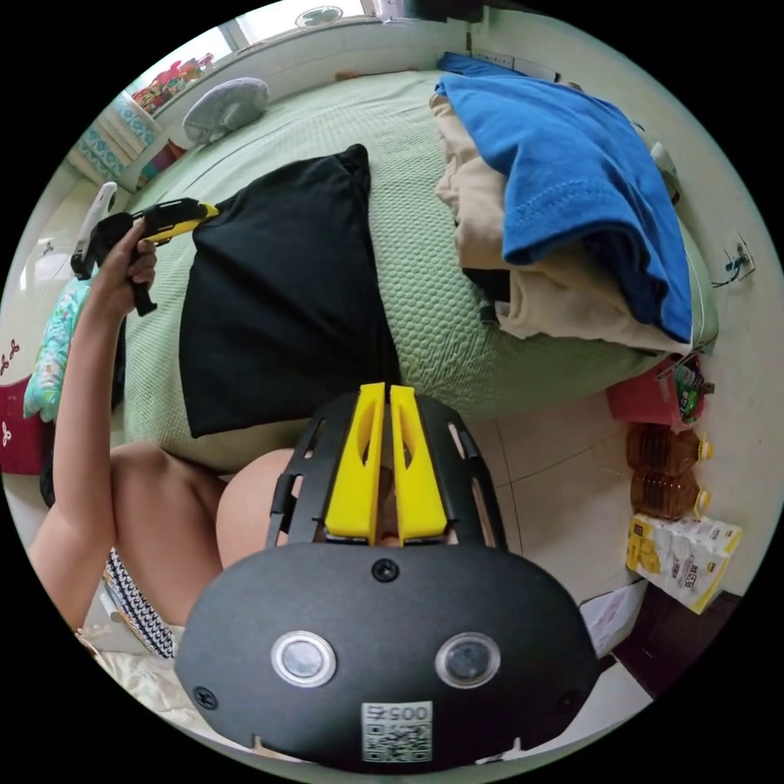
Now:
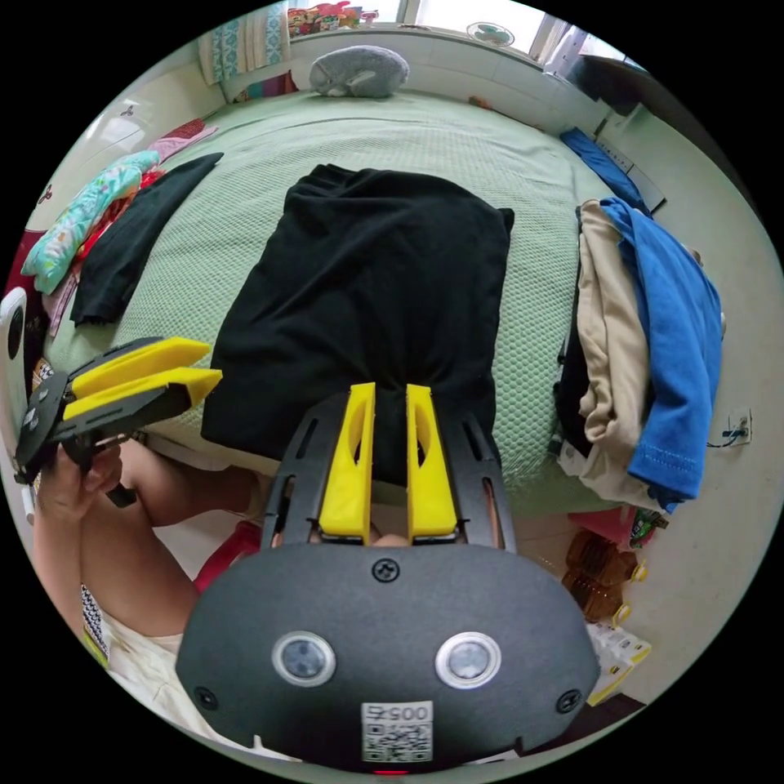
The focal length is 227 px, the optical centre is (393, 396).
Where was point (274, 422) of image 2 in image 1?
[230, 400]
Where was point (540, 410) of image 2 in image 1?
[452, 286]
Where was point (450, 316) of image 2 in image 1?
[321, 252]
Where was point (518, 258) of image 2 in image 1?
[386, 178]
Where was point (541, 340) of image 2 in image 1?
[430, 227]
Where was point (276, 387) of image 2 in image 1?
[223, 374]
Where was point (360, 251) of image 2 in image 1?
[247, 249]
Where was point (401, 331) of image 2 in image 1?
[288, 285]
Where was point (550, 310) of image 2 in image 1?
[433, 201]
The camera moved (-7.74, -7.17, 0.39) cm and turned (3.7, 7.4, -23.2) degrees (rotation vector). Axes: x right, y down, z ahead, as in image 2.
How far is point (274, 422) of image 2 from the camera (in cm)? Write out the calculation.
Same point in image 1: (230, 400)
Lens distortion: too large to triangulate
Depth by eye ≈ 16.1 cm
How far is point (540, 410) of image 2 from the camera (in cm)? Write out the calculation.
Same point in image 1: (452, 286)
Lens distortion: too large to triangulate
Depth by eye ≈ 18.4 cm
